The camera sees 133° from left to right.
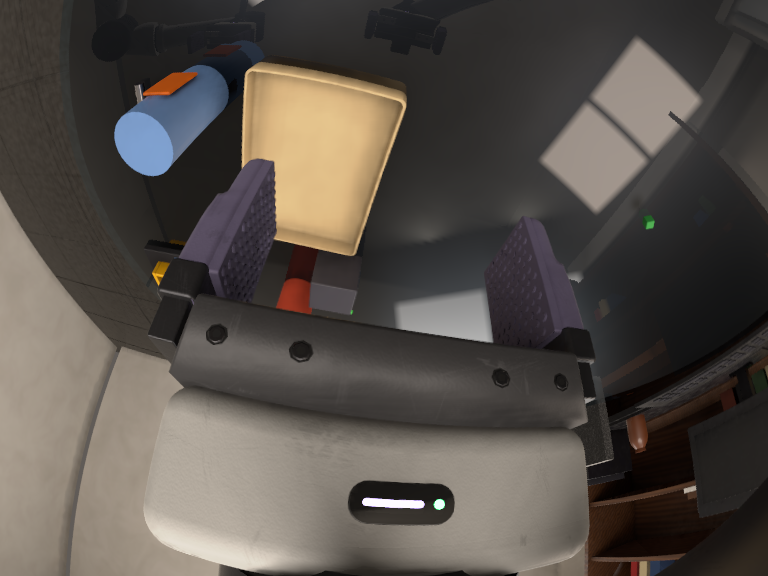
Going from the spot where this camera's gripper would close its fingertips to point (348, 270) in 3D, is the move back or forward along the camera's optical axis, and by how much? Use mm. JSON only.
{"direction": "forward", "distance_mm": 316}

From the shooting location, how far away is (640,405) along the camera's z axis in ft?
3.720

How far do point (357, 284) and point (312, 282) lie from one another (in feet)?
0.194

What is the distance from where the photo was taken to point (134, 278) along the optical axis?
6.173 ft

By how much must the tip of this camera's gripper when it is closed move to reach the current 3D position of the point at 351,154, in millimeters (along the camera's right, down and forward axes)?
(-38, -115, 202)

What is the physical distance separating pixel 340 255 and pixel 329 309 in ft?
0.258

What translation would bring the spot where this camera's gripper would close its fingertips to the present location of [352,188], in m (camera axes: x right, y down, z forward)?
(-0.040, -0.088, 0.238)

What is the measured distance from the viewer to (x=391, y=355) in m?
0.066

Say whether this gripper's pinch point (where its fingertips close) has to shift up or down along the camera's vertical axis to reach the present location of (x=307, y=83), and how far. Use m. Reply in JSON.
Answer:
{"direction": "up", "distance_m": 0.166}

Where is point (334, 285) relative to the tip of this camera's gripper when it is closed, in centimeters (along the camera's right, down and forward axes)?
(-6.8, 2.3, 29.7)

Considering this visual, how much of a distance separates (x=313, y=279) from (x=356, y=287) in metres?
0.057

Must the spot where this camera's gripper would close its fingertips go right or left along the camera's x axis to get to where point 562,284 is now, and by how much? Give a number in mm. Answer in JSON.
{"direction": "right", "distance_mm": 56}

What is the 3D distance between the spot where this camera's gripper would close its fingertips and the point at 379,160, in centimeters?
23.3

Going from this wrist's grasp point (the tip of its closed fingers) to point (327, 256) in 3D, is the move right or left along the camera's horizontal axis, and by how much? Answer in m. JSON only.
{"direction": "left", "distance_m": 0.082}

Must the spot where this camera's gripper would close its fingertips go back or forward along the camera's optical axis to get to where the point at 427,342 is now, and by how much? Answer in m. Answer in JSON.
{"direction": "back", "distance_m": 0.059}

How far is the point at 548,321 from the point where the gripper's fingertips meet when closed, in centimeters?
6.9

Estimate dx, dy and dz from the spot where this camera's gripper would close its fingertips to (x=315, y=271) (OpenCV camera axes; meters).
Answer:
(-0.094, 0.005, 0.303)

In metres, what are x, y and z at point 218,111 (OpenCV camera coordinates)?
(-0.165, -0.176, 0.269)

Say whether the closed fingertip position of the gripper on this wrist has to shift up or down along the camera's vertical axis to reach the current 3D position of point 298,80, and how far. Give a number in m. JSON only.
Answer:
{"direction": "up", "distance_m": 0.169}

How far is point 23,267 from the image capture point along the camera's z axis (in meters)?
1.533
